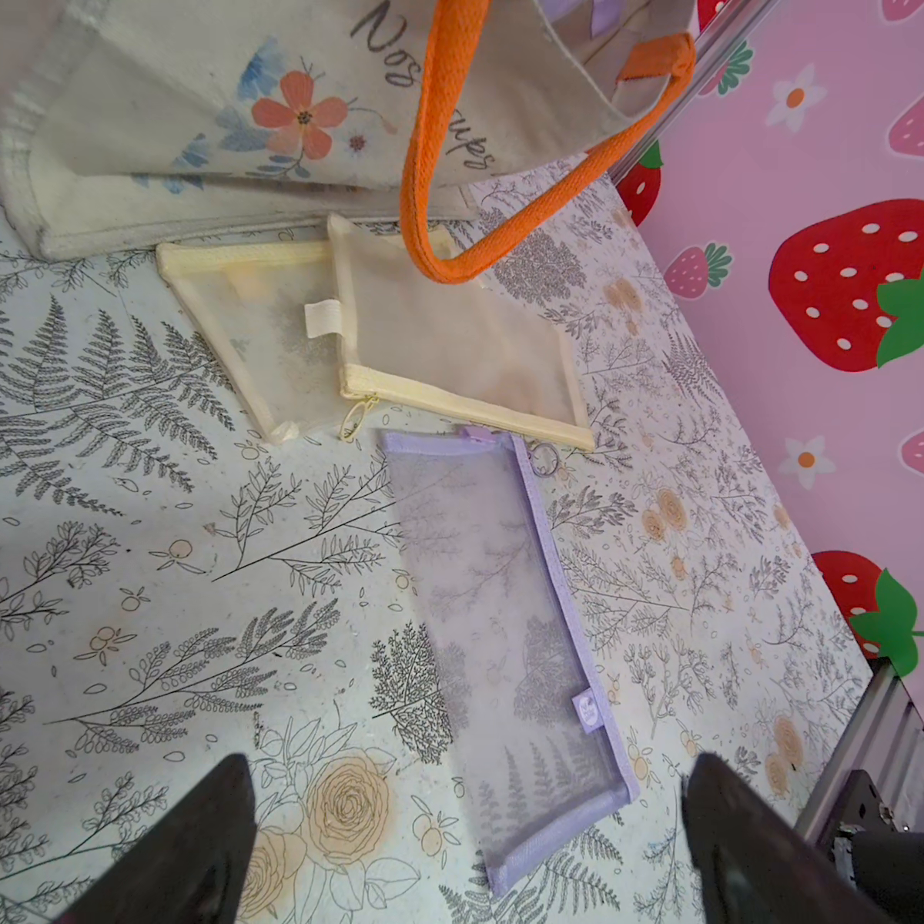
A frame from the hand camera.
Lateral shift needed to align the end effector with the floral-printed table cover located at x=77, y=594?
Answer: Left 155 mm
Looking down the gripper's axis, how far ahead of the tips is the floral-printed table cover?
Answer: 97 mm
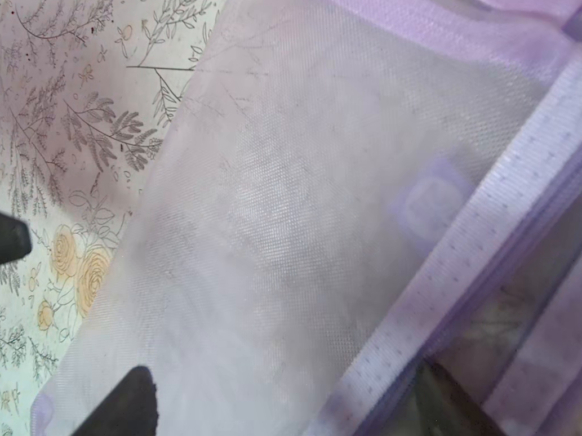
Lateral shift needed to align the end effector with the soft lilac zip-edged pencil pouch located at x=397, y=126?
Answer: Right 32 mm
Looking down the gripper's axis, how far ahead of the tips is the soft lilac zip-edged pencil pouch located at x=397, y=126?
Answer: 43 mm
